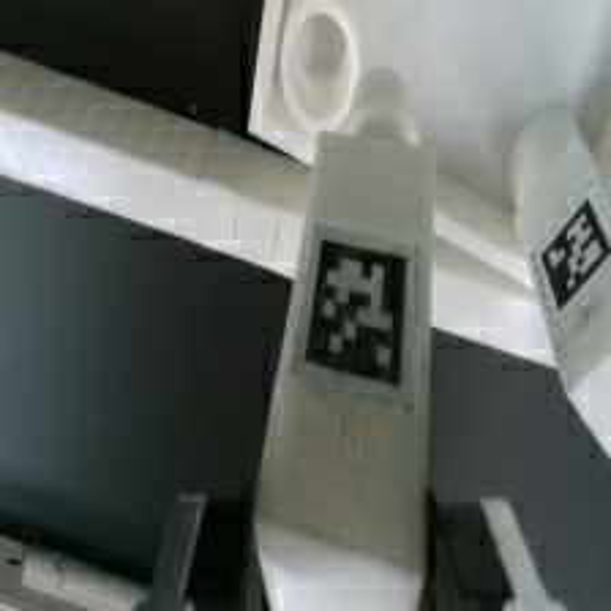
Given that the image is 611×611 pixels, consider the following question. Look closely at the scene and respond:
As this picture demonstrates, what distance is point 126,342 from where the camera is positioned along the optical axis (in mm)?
279

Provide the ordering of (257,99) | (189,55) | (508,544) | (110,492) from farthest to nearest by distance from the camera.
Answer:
1. (110,492)
2. (189,55)
3. (257,99)
4. (508,544)

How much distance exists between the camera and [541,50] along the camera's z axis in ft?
0.64

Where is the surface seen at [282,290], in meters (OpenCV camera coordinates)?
(-0.016, -0.003, 0.254)

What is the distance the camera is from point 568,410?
0.27 metres

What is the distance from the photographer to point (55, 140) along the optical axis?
196 millimetres

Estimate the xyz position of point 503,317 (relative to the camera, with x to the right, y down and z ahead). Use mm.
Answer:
(96, 5, 214)

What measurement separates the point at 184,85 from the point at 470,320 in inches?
6.17

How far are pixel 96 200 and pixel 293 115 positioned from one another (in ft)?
0.32

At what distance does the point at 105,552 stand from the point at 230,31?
0.939 ft

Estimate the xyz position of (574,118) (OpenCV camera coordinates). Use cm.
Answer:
(12.4, -4.8, 20.3)

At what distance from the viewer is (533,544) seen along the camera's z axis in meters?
0.32

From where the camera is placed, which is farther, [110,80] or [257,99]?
[110,80]

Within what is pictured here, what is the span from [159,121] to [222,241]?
47 millimetres

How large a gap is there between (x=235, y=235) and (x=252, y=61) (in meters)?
0.05

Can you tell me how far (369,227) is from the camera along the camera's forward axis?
0.302ft

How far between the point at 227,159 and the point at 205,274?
0.06 m

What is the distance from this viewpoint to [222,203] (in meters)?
0.20

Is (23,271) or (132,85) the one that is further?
(23,271)

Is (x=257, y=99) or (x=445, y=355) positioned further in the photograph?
(x=445, y=355)

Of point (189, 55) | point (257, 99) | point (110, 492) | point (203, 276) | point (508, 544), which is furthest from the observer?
point (110, 492)

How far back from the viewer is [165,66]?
0.692 feet

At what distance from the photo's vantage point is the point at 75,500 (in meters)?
0.34
